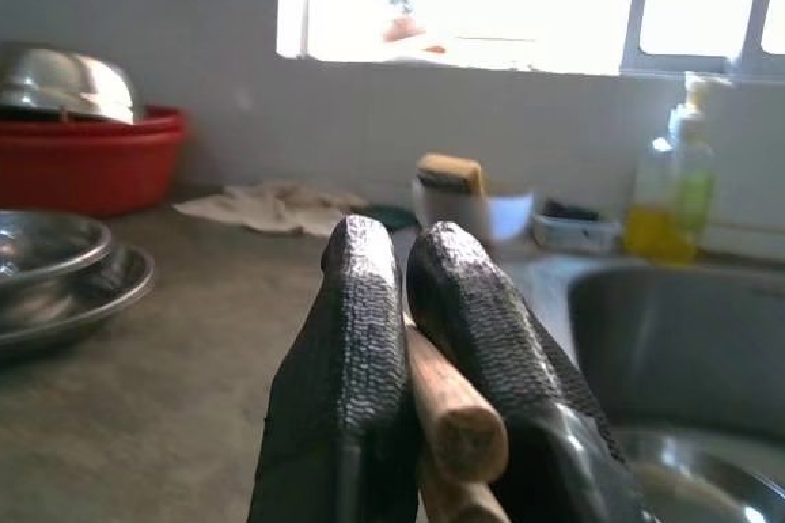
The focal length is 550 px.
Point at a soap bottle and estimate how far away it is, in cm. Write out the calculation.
Pixel: (674, 177)
Endpoints: (658, 262), (695, 75)
Apparent size = √((695 − 658)² + (262 − 75)²) = 191 px
Physical size ≈ 19.1 cm
Depth = focal length × physical size ÷ apparent size = 550 × 19.1 ÷ 191 = 55.0 cm
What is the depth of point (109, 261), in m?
0.366
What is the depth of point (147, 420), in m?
0.255
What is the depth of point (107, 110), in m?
0.586
